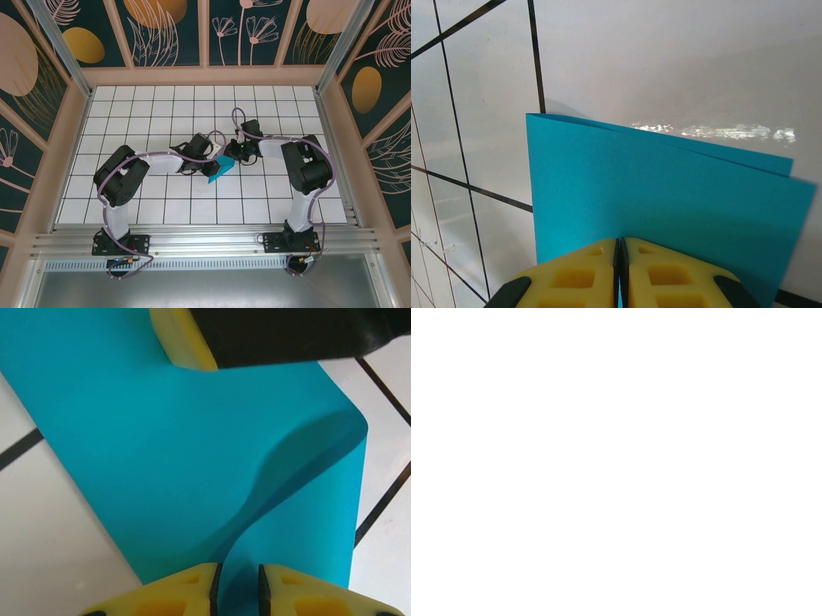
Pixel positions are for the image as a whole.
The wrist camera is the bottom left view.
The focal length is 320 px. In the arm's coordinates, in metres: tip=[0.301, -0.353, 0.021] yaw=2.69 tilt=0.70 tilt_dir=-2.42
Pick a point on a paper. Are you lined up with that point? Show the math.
Paper: pixel (182, 468)
Spot straight below the gripper: (232, 572)
Gap right in the image ~ -0.017 m
Gap up in the image ~ 0.034 m
Image right, in the arm's axes = (cos(yaw), sin(yaw)) = (cos(2.69), sin(2.69)) = (-0.900, 0.436)
Image up, in the arm's axes = (-sin(yaw), cos(yaw)) = (-0.436, -0.900)
Move = gap right * image right + gap up * image up = -0.017 * (-0.900, 0.436) + 0.034 * (-0.436, -0.900) = (0.000, -0.038) m
New position = tip + move = (0.301, -0.353) + (0.000, -0.038) = (0.301, -0.391) m
Distance to move = sqrt(0.000**2 + (-0.038)**2) = 0.038 m
Lined up (within 0.02 m)? 0.038 >= 0.02, so no
